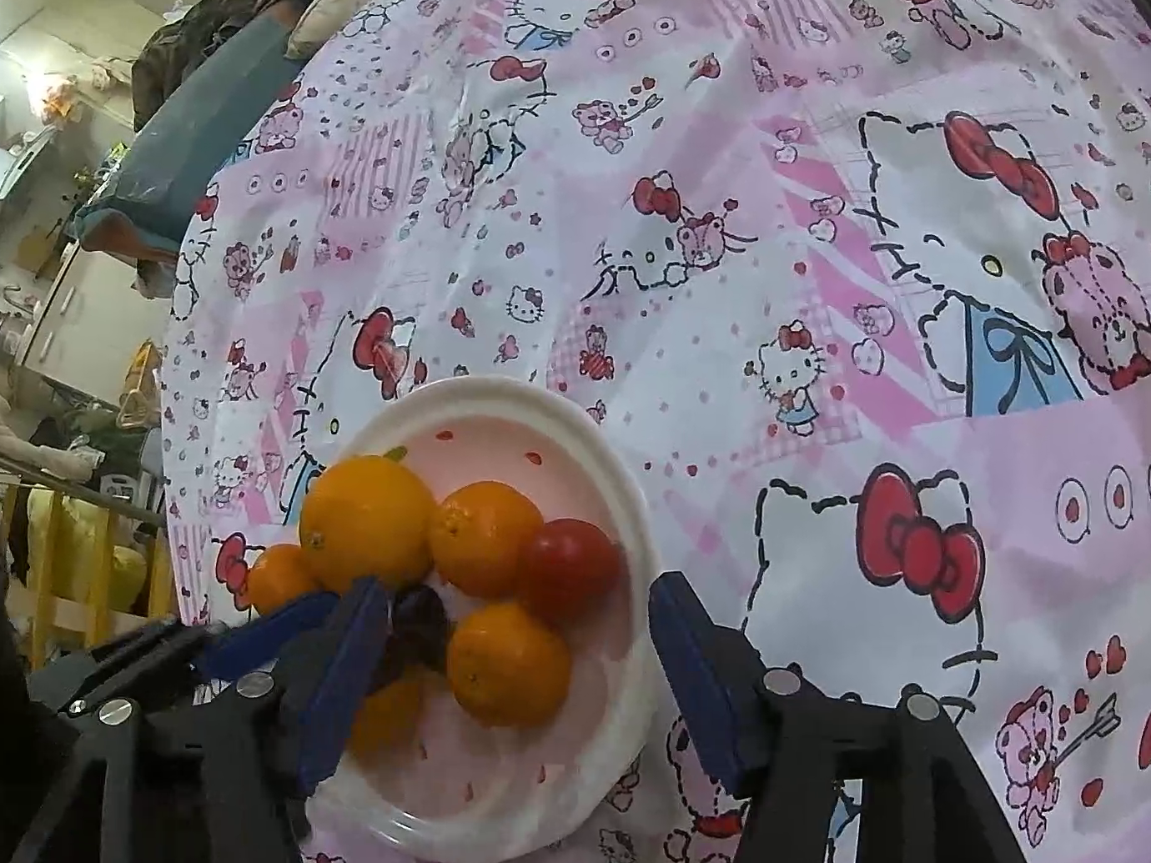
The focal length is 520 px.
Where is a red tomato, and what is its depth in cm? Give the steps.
Pixel: (568, 561)
Opposite edges: (533, 538), (598, 603)
Span in the image = √((598 - 533)² + (603 - 538)²) = 92 px
Physical span ≈ 2.9 cm
Depth = focal length × physical span / span in the image = 520 × 2.9 / 92 = 16.4 cm
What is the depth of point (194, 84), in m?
0.38
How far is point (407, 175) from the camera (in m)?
0.33
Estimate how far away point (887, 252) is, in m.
0.14
